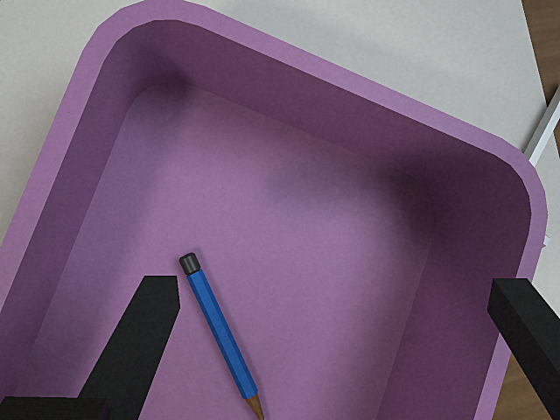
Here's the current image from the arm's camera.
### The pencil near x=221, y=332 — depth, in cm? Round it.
22 cm

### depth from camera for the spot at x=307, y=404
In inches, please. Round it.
9 in

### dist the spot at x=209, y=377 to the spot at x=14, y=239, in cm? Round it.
11 cm

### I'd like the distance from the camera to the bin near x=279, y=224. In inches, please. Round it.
9 in

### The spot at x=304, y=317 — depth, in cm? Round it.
23 cm

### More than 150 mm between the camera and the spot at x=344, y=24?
yes

